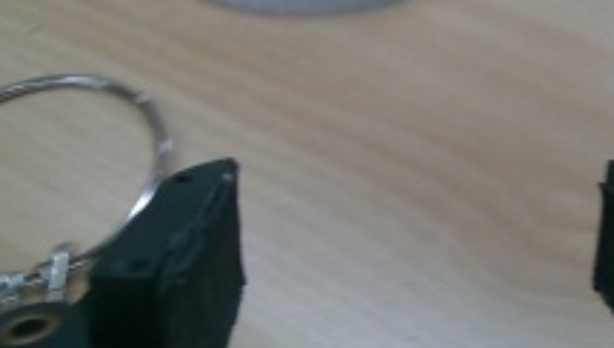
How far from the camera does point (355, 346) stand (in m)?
0.170

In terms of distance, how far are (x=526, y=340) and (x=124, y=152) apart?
14.3 cm

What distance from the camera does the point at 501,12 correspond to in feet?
0.799

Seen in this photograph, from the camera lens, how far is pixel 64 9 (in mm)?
268

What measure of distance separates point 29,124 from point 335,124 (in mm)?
109

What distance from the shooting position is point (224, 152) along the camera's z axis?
214 mm

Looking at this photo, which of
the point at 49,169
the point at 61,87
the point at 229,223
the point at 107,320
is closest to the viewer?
the point at 107,320

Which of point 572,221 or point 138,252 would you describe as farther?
point 572,221

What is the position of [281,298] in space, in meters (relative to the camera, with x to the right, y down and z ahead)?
(-0.007, 0.036, 0.180)

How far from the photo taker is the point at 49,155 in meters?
0.221

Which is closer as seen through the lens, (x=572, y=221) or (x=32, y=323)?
(x=32, y=323)

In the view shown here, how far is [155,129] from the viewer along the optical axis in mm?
221

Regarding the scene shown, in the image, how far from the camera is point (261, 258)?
0.620 feet

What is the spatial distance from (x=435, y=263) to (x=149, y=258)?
124 millimetres

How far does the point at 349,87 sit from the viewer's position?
0.227m

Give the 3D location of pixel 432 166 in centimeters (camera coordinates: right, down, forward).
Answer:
(4.2, -0.2, 20.2)

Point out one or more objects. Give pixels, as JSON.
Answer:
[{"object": "key ring", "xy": [32, 169]}]

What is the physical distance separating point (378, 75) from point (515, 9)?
0.066 meters
